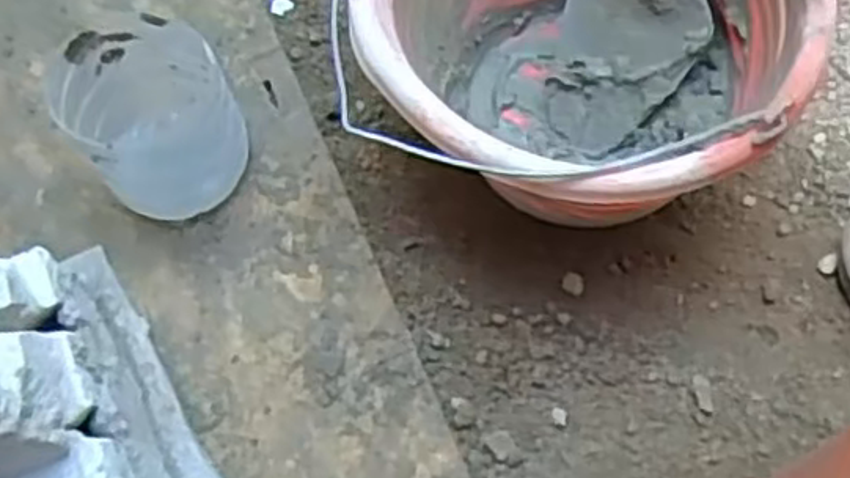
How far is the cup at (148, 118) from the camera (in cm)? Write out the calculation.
Edge pixels: (85, 29), (228, 200)
Real span: about 12.9 cm
Apparent span = sqrt((228 - 85)^2 + (200 - 29)^2) = 223 px
Focal length: about 1000 px
Depth = focal length * real span / apparent span = 1000 * 12.9 / 223 = 57.8 cm
